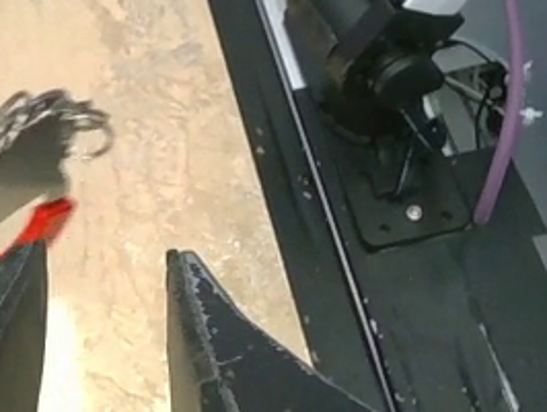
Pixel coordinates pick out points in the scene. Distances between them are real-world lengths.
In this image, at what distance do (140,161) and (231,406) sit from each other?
0.486m

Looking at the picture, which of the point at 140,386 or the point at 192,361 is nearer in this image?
the point at 192,361

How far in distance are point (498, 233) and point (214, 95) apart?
211 millimetres

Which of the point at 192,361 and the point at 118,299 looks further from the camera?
the point at 118,299

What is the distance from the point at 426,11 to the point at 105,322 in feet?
0.870

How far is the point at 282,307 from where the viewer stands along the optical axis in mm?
513

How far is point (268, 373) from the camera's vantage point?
91 millimetres

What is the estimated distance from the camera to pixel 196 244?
1.737 feet

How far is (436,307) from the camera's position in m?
0.512

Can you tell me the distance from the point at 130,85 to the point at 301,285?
0.636ft

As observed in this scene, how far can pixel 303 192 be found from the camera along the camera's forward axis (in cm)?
55.0

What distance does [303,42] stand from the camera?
0.474m

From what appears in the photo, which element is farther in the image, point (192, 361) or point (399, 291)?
point (399, 291)

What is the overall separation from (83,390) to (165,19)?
28.7 centimetres

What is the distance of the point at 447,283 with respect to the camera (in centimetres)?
51.8

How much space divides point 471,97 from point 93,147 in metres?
0.265

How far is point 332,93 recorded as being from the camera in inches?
21.01

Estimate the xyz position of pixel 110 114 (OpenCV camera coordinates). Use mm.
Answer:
(-119, -66, 570)

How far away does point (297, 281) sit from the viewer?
0.521 m

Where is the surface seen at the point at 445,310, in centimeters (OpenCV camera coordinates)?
(10.1, 6.1, 51.1)

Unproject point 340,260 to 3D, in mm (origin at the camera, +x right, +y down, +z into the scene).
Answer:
(41, 34, 529)
